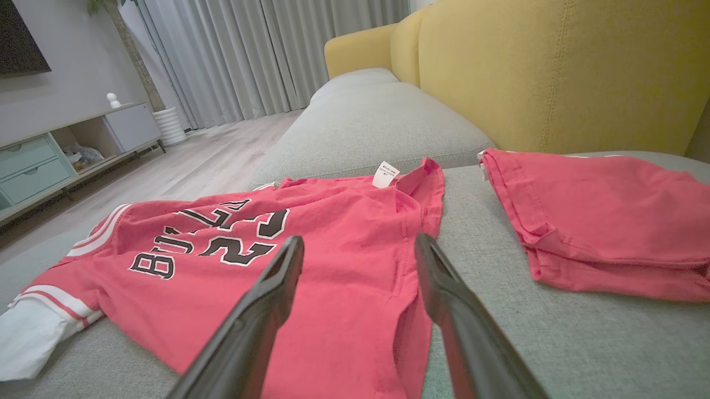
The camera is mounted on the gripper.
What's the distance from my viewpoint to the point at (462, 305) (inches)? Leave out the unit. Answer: 3.0
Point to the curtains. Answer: (233, 55)
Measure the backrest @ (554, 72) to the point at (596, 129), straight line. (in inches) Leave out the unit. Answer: 4.8
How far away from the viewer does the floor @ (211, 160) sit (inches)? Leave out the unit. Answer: 82.8
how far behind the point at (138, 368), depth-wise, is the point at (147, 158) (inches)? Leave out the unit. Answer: 95.9
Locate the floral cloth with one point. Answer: Not visible
